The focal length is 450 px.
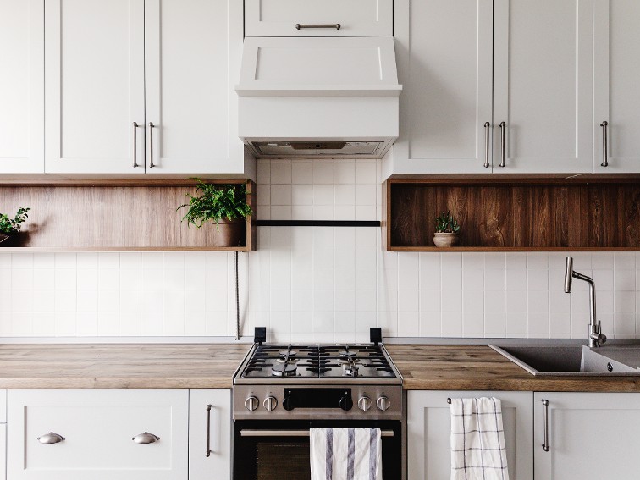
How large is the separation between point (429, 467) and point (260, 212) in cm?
136

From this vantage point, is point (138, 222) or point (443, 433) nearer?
point (443, 433)

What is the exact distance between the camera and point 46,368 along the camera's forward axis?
5.93 feet

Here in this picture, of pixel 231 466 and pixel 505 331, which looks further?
pixel 505 331

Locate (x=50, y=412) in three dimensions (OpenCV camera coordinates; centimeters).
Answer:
(-101, 65, 169)

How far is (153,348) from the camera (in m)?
2.17

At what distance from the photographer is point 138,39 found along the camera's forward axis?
192 centimetres

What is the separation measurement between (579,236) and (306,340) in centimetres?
146

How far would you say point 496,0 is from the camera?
191 centimetres

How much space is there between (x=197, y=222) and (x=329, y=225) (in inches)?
25.9

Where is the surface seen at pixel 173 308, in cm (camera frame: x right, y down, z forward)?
(-74, 35, 229)

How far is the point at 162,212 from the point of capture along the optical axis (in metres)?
2.27

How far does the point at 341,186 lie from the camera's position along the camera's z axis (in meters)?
2.29

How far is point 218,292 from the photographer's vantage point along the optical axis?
7.51 ft

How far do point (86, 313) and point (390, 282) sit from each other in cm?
154

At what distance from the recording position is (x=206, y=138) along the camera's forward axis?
192 cm

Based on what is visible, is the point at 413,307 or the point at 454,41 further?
the point at 413,307

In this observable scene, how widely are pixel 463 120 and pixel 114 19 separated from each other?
154 cm

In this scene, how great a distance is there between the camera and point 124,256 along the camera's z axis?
2.28 metres

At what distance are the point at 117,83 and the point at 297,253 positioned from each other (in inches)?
43.7

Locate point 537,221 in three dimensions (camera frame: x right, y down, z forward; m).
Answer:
(1.08, -0.09, 2.25)
